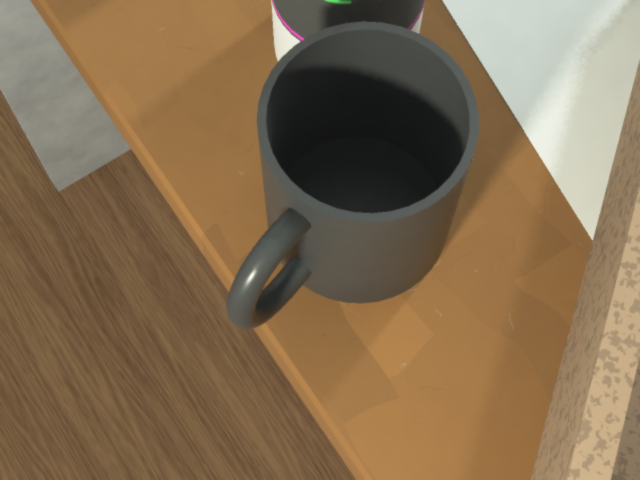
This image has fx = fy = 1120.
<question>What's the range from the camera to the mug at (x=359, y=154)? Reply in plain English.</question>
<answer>44.8 cm or so.</answer>
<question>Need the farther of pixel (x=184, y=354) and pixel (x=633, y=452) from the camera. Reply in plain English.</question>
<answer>Pixel (x=184, y=354) is the farther one.</answer>
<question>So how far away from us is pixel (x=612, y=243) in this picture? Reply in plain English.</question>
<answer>The camera is 38.7 cm from pixel (x=612, y=243).</answer>
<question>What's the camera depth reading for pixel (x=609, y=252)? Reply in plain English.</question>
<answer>I'd say 38.7 cm.</answer>
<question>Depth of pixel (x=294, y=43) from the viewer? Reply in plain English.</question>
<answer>The camera is 43.0 cm from pixel (x=294, y=43).</answer>
